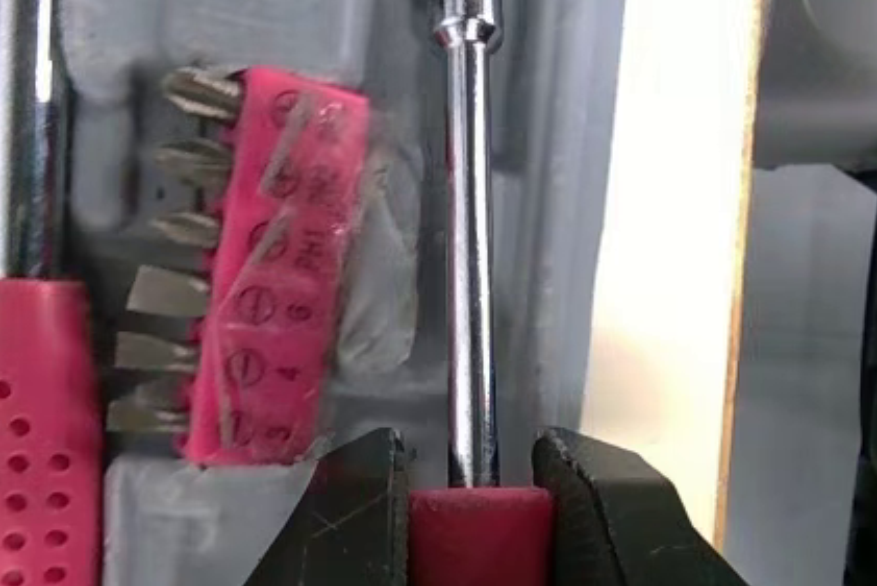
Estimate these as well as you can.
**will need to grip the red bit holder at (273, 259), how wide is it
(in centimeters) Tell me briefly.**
It's about 1.6 cm across.

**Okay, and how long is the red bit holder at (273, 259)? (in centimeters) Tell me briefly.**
Around 4.8 cm, longest side.

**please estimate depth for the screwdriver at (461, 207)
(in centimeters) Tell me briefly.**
I'd say 10.2 cm.

